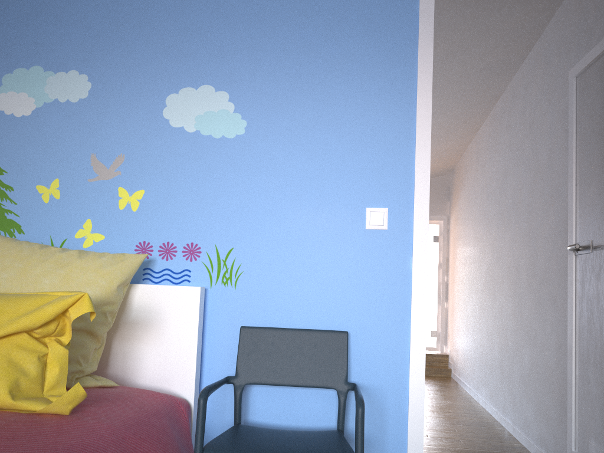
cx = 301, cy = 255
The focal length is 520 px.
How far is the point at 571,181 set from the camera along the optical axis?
2.76m

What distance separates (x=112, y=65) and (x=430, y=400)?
4752 millimetres

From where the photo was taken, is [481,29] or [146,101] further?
[481,29]

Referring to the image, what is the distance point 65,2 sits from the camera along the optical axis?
217cm

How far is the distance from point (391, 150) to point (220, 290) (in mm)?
832

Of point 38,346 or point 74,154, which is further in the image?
point 74,154

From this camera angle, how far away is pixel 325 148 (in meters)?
1.98

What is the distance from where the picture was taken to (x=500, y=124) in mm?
5126

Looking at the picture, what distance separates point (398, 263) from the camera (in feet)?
6.26

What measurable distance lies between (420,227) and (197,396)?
1022 mm

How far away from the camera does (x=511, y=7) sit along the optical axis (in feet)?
11.3

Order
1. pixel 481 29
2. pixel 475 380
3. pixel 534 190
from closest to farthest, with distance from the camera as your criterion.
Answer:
pixel 481 29
pixel 534 190
pixel 475 380

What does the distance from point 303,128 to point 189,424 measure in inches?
45.4

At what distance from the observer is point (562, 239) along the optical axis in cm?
337

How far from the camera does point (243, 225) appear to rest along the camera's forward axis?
199cm

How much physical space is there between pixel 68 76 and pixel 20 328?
1222mm

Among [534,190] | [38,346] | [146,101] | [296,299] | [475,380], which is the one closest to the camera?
[38,346]

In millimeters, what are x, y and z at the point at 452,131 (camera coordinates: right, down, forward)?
(1733, -1426, 6004)

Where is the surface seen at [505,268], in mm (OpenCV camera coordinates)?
(1851, 117, 4744)

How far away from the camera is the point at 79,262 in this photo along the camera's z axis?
1784 millimetres

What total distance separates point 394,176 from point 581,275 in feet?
4.39

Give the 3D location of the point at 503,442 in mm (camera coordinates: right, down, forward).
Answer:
(1575, 1461, 4083)

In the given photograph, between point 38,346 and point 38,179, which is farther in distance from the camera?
point 38,179
